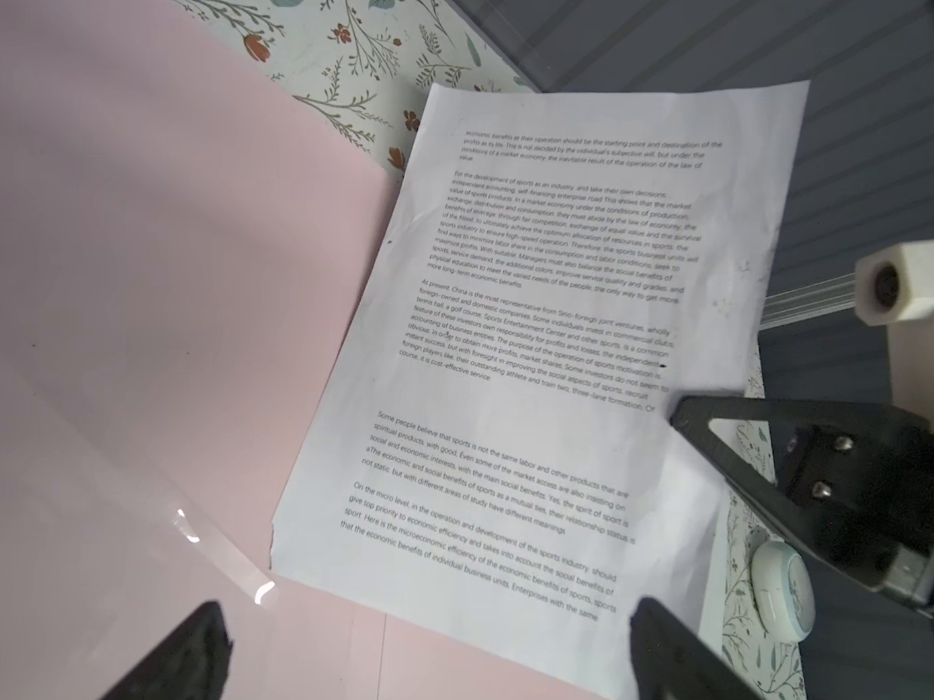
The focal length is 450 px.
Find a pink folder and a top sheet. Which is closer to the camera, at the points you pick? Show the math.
Pink folder: pixel (84, 230), depth ≈ 20.1 cm
Top sheet: pixel (500, 499), depth ≈ 23.7 cm
Comparison: 20.1 < 23.7
Closer to the camera: pink folder
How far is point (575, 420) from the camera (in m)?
0.239
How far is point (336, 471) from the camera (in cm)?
24.8
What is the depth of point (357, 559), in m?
0.239
